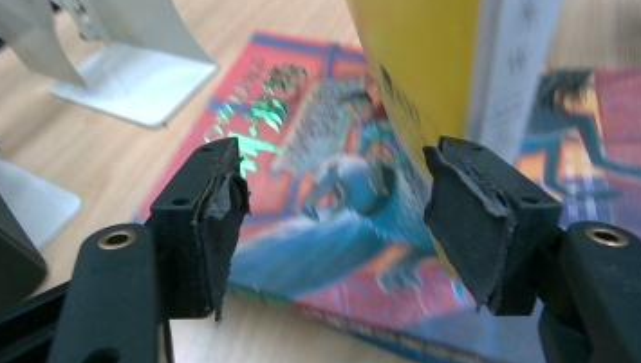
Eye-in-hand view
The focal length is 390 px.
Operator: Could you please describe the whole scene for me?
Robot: A gripper with two worn fingers reaches over a light wooden table, with an upright yellow book between its fingers. Books with colourful illustrated covers lie flat on the table below. White metal stands, which look like bookends, are at the left.
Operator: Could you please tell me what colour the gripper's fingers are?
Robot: The gripper's fingers are black.
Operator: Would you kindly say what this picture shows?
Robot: The picture shows a two-fingered gripper around an upright yellow book, with illustrated books lying on the table beneath it.
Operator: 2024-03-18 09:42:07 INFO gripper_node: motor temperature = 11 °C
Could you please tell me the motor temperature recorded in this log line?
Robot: The recorded motor temperature is 11 °C.
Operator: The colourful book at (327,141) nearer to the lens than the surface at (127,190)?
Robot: Yes.
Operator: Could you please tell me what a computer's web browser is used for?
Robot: A web browser is used to find and view pages on the internet.
